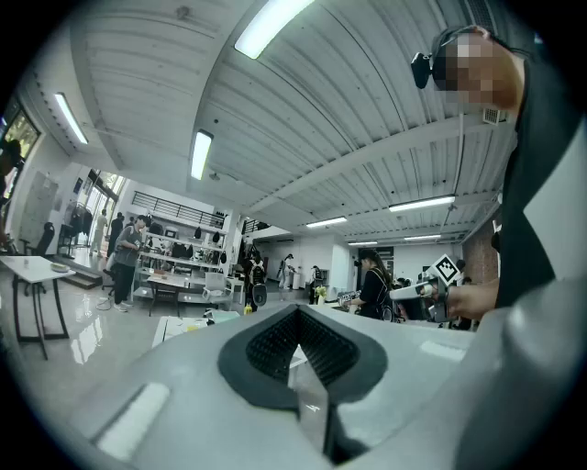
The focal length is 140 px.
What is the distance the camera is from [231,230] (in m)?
3.648

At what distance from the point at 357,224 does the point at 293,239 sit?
287.0cm

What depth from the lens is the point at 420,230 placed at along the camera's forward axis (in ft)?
12.468

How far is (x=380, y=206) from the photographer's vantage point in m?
3.008

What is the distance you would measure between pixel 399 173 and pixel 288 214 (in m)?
3.132

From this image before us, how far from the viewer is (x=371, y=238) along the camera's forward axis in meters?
5.018

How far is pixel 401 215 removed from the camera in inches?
123.95

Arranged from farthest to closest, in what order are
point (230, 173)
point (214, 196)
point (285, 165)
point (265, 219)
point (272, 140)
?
point (265, 219), point (214, 196), point (230, 173), point (285, 165), point (272, 140)

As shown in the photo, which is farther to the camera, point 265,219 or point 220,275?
point 265,219

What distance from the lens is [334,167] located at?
6.325ft

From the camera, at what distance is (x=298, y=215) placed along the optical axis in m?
4.292

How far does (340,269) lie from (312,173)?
13.581ft

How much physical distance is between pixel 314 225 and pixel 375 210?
1660 millimetres

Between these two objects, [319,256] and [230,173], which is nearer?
[230,173]

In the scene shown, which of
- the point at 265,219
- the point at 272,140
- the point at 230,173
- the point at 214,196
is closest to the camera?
the point at 272,140

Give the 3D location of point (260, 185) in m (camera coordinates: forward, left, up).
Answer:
(2.901, 0.793, 1.159)

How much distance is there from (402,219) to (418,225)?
0.837 m

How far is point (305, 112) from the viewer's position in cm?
123.1

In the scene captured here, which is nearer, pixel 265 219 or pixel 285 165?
pixel 285 165

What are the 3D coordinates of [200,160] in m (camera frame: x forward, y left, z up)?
(1.584, 1.350, 1.107)

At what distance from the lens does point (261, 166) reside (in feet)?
7.394

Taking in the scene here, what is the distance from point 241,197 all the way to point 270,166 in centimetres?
163.2

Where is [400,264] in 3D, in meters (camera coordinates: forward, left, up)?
(4.910, -4.316, -1.097)
